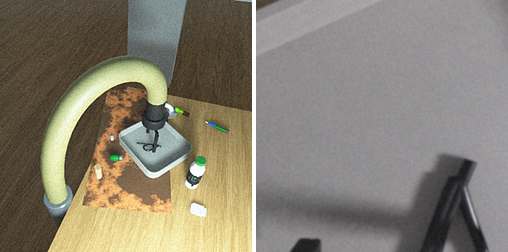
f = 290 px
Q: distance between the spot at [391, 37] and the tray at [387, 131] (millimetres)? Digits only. 41
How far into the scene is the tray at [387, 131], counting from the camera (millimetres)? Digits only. 133
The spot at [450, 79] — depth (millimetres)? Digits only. 130
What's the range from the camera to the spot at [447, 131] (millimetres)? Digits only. 131
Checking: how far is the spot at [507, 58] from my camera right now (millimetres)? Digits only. 128
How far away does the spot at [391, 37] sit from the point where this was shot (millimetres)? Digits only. 130
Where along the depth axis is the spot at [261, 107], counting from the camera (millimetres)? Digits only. 135
